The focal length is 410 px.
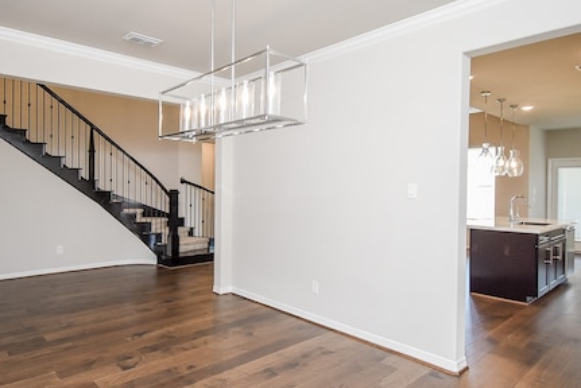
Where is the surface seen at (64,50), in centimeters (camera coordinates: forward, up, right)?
(376, 136, -216)

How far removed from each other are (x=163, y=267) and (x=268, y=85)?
549cm

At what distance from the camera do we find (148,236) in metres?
6.47

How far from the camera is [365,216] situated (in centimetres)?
367

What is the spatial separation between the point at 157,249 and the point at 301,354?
13.2 ft

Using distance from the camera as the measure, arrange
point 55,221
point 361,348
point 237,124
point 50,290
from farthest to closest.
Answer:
1. point 55,221
2. point 50,290
3. point 361,348
4. point 237,124

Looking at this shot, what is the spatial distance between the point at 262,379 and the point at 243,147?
2853 mm

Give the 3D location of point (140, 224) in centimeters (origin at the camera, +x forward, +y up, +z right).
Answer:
(638, -49, -240)

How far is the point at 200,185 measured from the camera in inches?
311

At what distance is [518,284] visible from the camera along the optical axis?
504 centimetres

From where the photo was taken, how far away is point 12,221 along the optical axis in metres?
5.66

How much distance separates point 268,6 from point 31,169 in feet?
15.6

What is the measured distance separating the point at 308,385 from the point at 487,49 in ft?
8.78

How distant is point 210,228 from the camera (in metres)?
8.16

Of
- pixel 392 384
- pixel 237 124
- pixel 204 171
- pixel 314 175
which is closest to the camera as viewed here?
pixel 237 124

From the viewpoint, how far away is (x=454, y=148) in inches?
121

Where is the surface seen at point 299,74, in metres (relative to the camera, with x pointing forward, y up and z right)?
(4.33, 1.26, 0.09)

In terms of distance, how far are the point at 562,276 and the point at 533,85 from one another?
2.79 metres

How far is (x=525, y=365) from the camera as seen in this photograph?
3.24 m

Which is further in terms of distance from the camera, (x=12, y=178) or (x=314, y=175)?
(x=12, y=178)

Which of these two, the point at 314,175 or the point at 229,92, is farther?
the point at 314,175

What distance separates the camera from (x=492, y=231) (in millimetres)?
5313

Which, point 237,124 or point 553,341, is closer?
point 237,124
